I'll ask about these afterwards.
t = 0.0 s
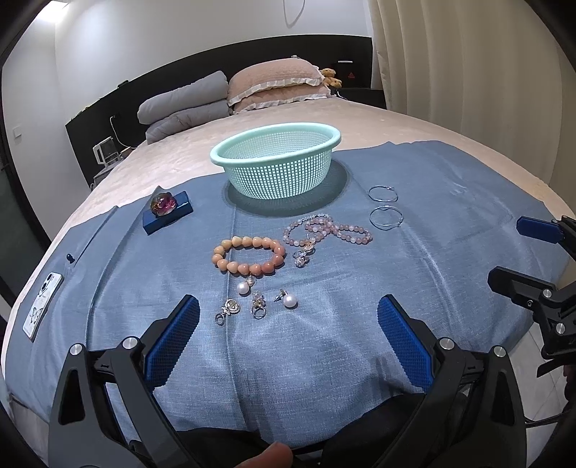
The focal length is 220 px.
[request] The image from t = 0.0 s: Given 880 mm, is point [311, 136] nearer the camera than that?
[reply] Yes
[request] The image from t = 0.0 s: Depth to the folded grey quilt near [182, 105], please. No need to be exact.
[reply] Approx. 1119 mm
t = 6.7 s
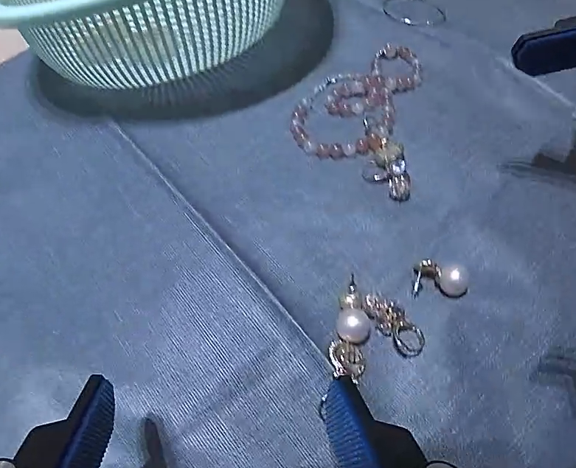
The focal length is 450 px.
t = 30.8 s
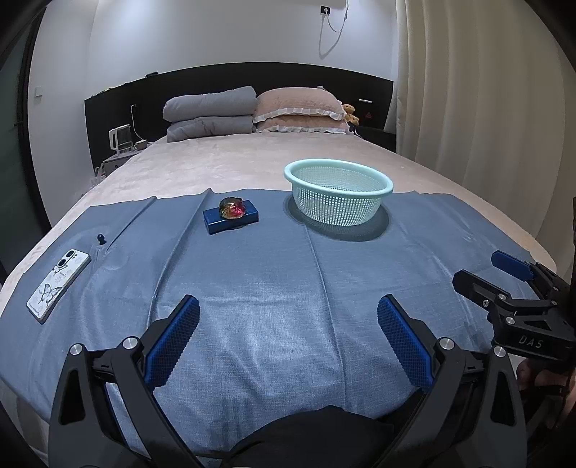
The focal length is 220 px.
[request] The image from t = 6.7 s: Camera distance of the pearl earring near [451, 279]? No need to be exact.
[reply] Approx. 162 mm
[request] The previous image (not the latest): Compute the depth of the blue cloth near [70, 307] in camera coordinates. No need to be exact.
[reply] Approx. 166 mm
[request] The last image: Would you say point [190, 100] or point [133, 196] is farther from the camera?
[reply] Point [190, 100]
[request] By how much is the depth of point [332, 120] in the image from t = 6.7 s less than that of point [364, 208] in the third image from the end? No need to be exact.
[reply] 61 mm
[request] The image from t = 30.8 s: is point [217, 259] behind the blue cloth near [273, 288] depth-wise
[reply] Yes
